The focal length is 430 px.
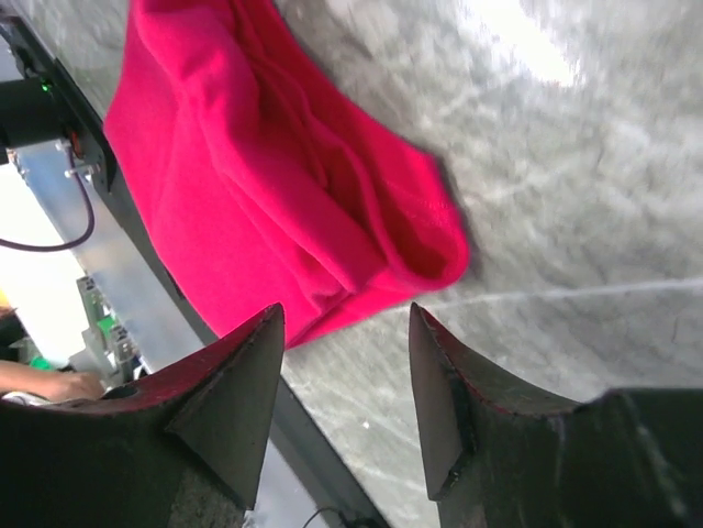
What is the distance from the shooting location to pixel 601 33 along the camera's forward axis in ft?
0.365

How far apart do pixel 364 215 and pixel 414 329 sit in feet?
0.189

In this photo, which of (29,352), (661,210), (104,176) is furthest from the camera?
(29,352)

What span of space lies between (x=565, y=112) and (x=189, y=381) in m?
0.122

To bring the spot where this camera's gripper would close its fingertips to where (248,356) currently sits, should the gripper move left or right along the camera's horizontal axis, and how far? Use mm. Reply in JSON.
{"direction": "left", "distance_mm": 22}

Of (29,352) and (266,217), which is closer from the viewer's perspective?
(266,217)

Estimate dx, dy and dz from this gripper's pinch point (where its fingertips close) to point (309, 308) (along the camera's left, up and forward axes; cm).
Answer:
(2.2, -0.7, 8.5)

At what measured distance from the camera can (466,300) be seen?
18.3 cm

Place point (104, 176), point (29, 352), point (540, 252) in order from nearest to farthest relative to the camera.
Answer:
point (540, 252)
point (104, 176)
point (29, 352)

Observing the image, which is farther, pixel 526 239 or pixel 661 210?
pixel 526 239

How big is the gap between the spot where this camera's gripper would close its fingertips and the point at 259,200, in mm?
52

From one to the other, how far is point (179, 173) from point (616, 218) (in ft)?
0.725

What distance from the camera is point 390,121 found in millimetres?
171

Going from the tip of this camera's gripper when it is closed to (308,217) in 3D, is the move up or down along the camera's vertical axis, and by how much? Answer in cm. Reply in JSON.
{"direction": "up", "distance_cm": 3.5}

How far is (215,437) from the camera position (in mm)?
83

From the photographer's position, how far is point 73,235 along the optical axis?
31.17 inches

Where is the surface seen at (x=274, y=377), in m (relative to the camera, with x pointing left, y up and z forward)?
(0.027, -0.036, 0.134)

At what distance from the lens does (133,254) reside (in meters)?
0.525

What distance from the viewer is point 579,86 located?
0.392ft

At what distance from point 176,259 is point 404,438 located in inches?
7.58

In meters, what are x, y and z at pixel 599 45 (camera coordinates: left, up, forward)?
(-0.063, 0.057, 0.113)

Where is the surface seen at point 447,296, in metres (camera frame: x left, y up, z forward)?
(-0.038, -0.015, 0.190)

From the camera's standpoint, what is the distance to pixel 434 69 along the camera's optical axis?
14.8 centimetres

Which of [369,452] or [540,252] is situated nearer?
[540,252]

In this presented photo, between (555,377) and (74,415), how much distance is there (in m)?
0.166

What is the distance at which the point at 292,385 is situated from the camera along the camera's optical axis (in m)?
0.356

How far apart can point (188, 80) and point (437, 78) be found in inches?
3.48
